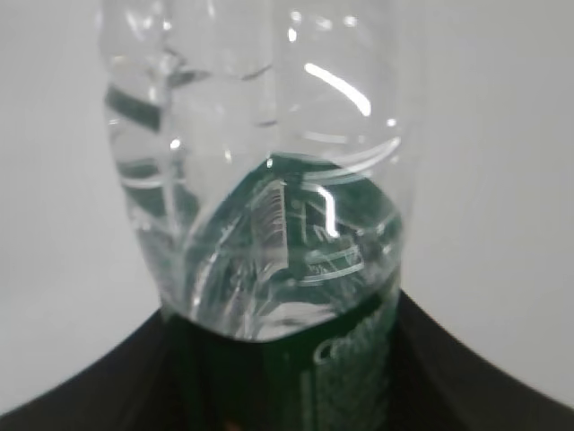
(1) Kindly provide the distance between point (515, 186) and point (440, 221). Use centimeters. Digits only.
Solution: 4.9
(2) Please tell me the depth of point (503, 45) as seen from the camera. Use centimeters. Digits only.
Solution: 25.3
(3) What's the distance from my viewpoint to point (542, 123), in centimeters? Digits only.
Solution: 25.6
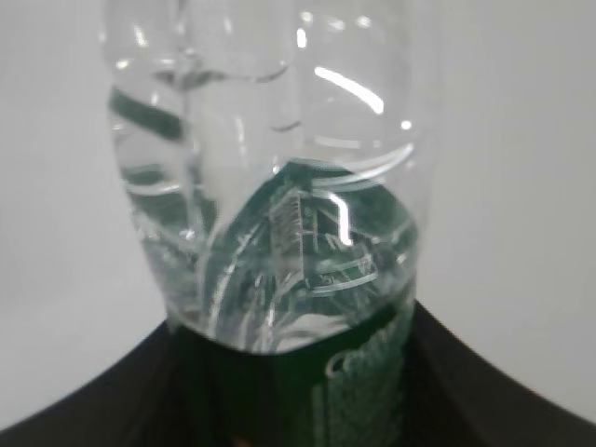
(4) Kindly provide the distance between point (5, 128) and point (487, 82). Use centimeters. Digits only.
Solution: 24.4
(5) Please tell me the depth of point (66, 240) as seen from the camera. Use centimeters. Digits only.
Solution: 22.4
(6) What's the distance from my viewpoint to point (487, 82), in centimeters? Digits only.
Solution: 24.9
